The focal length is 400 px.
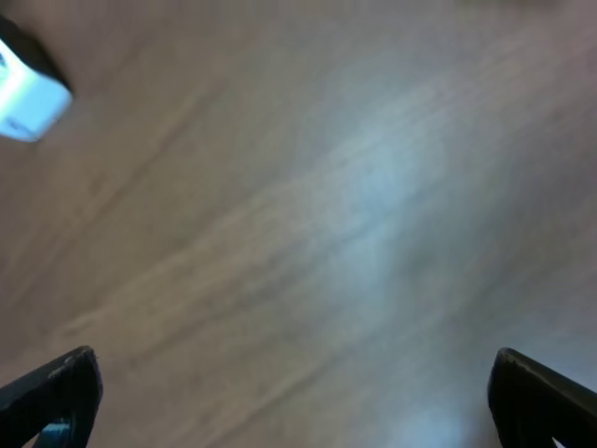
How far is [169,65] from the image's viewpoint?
41.5cm

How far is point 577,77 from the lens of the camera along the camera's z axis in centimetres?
30.4

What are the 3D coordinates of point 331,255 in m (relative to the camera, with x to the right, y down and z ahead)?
(0.030, 0.029, 0.369)

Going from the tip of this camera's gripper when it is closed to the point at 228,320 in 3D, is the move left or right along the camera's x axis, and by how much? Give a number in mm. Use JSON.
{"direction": "left", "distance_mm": 69}

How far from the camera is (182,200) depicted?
0.416 m

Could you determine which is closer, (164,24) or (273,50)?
(273,50)

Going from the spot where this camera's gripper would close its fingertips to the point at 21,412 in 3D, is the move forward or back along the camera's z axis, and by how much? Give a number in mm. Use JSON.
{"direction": "back", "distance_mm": 26}

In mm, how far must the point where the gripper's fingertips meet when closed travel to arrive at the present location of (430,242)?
272

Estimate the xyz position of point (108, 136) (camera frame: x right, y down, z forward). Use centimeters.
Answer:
(-21.1, -9.7, 44.3)

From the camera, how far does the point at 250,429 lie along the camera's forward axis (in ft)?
1.317

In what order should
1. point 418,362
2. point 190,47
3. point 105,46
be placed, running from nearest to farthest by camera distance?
point 418,362 < point 190,47 < point 105,46

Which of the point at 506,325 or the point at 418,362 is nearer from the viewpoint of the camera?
the point at 506,325

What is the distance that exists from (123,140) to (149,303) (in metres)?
0.180

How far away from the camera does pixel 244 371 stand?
0.401 meters

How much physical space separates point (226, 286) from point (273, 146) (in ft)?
0.478

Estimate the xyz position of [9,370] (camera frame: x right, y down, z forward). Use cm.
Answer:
(-36.9, 18.7, 50.6)

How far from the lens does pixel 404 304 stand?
1.149ft

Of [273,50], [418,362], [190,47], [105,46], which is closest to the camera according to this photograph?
[418,362]

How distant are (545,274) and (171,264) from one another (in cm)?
34.4

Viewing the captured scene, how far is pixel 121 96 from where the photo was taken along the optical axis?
43.6 cm

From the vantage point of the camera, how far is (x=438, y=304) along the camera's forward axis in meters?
0.341

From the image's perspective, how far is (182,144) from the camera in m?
0.414

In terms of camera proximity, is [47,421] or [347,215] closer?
[47,421]

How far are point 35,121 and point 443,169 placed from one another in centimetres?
44.8

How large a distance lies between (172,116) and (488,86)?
298 millimetres

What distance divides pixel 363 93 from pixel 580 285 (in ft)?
0.755

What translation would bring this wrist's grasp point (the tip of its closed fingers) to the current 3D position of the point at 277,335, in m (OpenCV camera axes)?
(-0.018, 0.072, 0.293)
